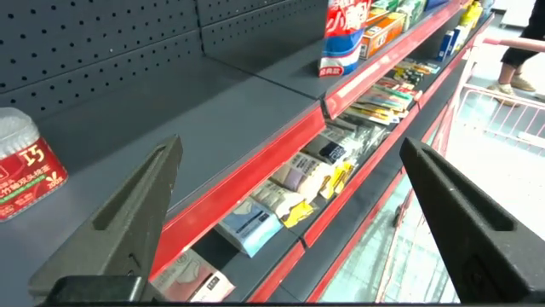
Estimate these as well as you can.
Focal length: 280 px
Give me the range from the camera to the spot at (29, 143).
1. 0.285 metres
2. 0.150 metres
1. 0.285 metres
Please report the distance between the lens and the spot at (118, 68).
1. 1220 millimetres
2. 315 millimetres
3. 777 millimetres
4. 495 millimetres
4. 495 millimetres
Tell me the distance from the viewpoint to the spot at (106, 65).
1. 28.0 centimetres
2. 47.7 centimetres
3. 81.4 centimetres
2. 47.7 centimetres
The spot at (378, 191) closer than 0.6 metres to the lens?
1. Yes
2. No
2. No
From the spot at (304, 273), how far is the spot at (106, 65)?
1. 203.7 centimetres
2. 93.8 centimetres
2. 93.8 centimetres
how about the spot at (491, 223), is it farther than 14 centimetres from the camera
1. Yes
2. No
2. No
